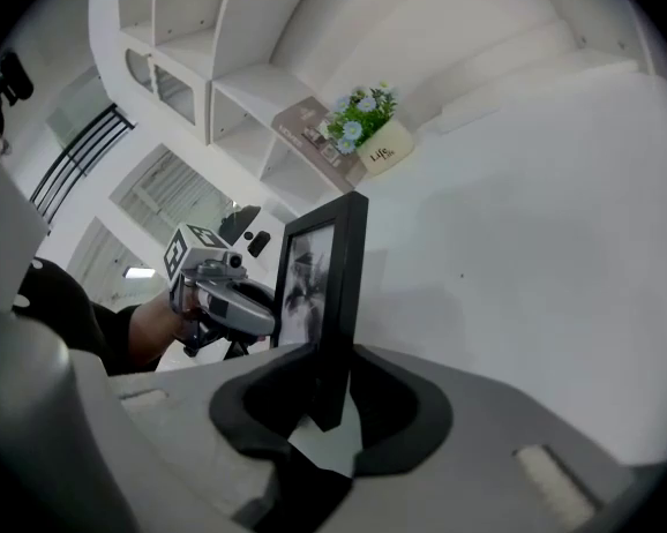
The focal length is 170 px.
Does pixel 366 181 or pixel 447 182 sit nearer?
pixel 447 182

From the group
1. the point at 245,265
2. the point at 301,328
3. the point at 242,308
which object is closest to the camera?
the point at 301,328

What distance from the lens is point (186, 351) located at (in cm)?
64.6

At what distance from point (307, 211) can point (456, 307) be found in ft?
2.275

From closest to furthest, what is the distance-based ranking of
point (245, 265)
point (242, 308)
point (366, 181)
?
point (242, 308), point (366, 181), point (245, 265)

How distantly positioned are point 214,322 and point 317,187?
694 mm

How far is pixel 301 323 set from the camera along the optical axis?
0.436 ft

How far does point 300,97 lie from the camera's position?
40.7 cm

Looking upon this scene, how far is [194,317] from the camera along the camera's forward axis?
178 mm

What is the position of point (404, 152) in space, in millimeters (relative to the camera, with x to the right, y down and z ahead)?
(149, -236, 308)

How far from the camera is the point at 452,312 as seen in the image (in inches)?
4.04

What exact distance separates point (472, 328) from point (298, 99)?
664 millimetres

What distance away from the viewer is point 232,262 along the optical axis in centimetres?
22.7

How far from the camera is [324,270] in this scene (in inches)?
4.80

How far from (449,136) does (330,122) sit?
0.232 m

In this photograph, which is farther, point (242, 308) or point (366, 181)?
point (366, 181)

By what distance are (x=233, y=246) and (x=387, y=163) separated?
887 millimetres

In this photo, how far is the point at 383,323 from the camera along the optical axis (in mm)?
142

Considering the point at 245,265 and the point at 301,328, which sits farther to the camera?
the point at 245,265

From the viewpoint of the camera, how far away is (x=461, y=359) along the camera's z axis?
83 millimetres

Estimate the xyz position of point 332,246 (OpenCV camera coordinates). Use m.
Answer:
(0.000, -0.013, 0.115)

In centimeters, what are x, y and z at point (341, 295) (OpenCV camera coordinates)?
(0.5, 1.8, 10.6)

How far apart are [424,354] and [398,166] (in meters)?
0.344
